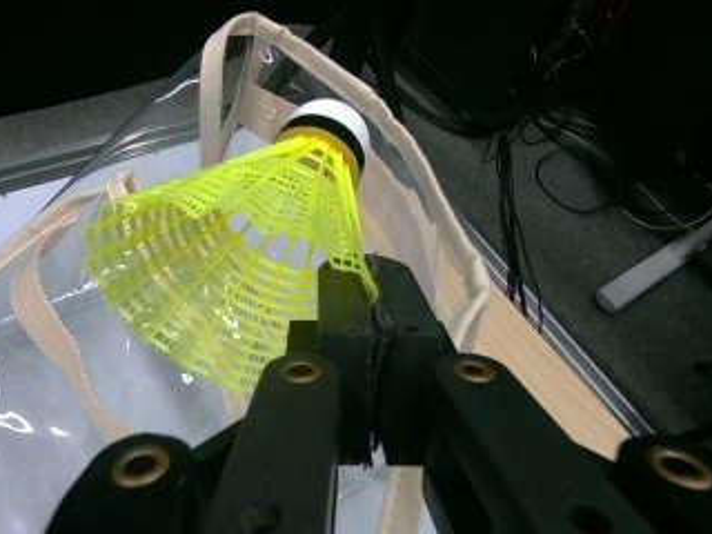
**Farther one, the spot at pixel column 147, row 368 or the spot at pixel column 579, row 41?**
the spot at pixel column 579, row 41

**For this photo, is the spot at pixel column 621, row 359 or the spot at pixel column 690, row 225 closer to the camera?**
the spot at pixel column 621, row 359

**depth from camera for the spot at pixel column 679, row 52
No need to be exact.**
1.3 metres

